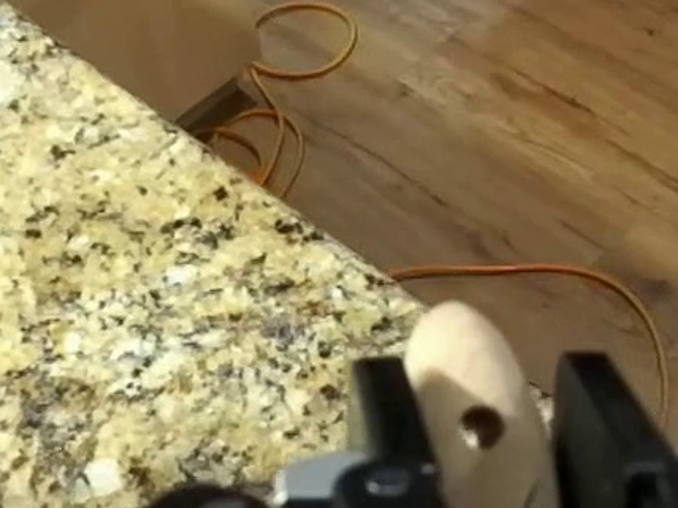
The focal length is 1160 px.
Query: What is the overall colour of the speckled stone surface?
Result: Yellowish beige
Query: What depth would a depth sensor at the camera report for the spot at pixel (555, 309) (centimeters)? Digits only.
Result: 149.6
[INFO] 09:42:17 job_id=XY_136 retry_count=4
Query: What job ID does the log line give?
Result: The job ID is XY_136.
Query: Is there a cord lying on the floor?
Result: Yes, there is.
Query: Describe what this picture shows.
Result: A dark gripper is near a pale wooden piece with a hole in it, at the edge of a speckled stone counter, with an orange cord on the wood-look floor below.
